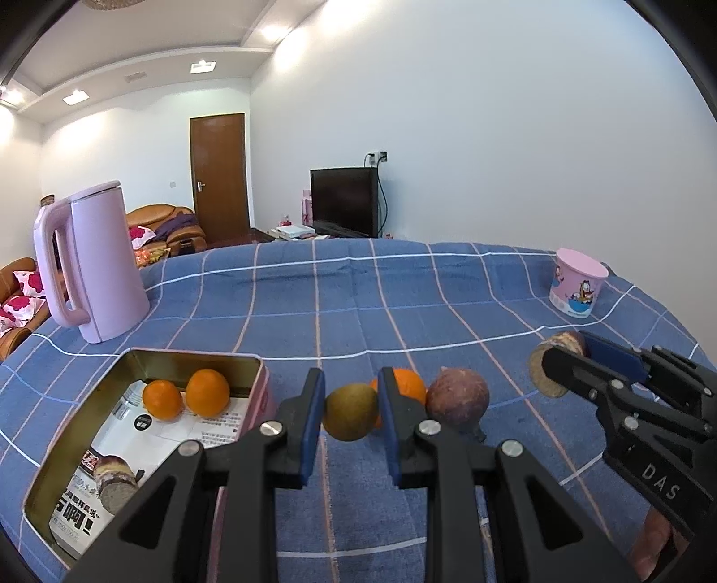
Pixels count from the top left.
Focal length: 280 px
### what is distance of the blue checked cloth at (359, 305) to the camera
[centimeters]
About 35.4 cm.

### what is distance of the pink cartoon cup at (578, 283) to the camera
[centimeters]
About 30.4 cm.

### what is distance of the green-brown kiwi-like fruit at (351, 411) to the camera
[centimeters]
About 11.0 cm.

